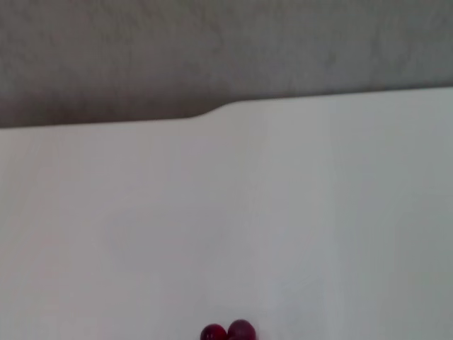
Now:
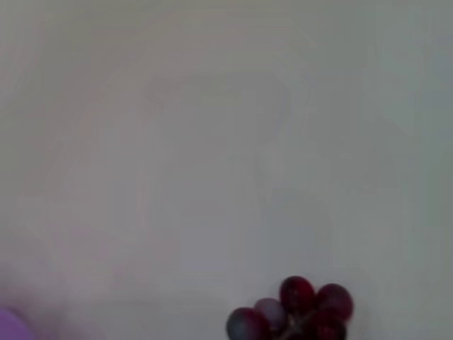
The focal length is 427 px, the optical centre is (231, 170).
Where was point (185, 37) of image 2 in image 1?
[100, 186]
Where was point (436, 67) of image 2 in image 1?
[299, 182]
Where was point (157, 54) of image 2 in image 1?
[77, 203]
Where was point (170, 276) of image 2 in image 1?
out of view
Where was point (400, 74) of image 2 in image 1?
[273, 191]
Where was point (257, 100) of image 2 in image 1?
[163, 228]
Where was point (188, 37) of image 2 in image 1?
[103, 185]
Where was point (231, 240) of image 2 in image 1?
out of view
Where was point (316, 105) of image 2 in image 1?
[211, 224]
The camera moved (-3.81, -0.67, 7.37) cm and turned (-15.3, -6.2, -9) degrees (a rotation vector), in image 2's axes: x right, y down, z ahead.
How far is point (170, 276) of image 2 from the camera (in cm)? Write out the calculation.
In image 1: out of view, so can't triangulate
Depth by eye ≈ 26.5 cm
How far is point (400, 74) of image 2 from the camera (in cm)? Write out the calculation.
In image 1: (273, 191)
Lens distortion: small
Corrected for the turn = (273, 191) rotated by (15.3, 6.2, 9) degrees = (327, 86)
Parallax in x = 327 − 400 = -73 px
Pixels from centre = 327 − 231 = 96 px
Depth = (focal length × move right − pixels from centre × move ahead) ÷ parallax = (427 × (-3.81) − 96 × 7.37) ÷ (-73) = (-1626.87 − 707.52) ÷ (-73) = -2334.39 ÷ (-73) = 32.0 cm
